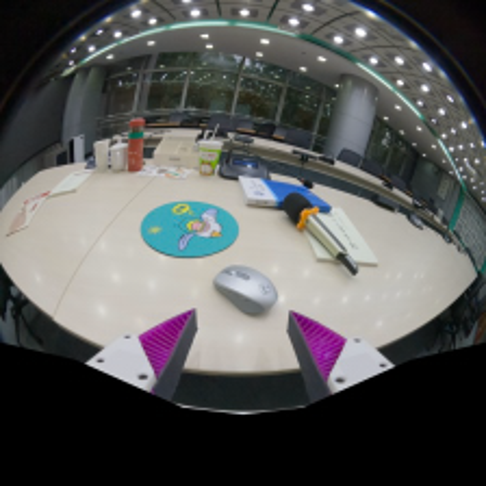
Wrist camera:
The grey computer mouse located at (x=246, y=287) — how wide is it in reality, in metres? About 0.061 metres, judging by the image.
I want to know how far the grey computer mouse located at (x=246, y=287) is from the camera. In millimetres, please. Looks like 261 millimetres.
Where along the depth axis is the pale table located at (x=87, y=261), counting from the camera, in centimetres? Looks like 26.1 centimetres.
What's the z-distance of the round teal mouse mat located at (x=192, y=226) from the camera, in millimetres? The round teal mouse mat located at (x=192, y=226) sits about 401 millimetres away.
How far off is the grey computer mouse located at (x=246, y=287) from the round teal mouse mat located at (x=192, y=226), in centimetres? That's roughly 20.6 centimetres.
